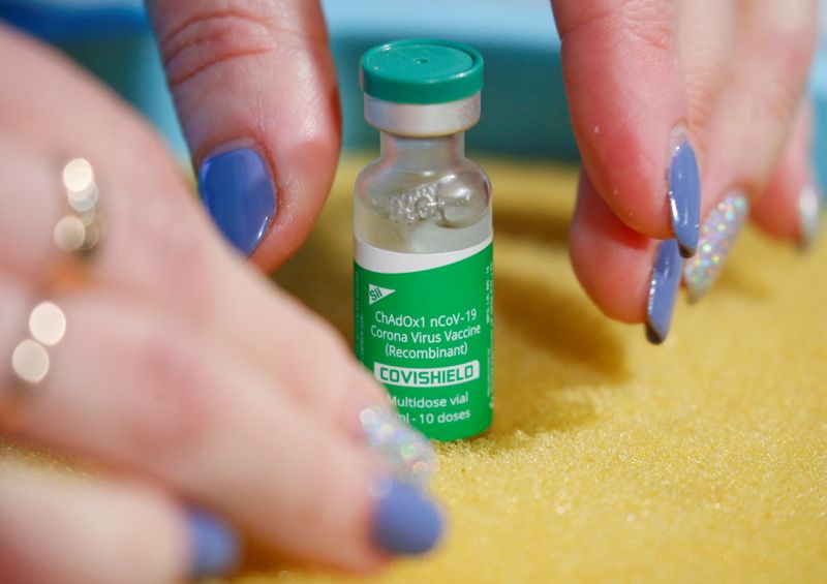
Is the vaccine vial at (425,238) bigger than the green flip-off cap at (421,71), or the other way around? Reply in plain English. The vaccine vial, by longest dimension.
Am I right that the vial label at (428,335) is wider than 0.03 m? nope
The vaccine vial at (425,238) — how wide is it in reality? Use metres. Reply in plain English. 0.017 m or so.
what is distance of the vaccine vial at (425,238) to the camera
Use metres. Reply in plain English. I'd say 0.225 m.
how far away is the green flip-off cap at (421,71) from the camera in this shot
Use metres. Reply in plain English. The camera is 0.218 m from the green flip-off cap at (421,71).
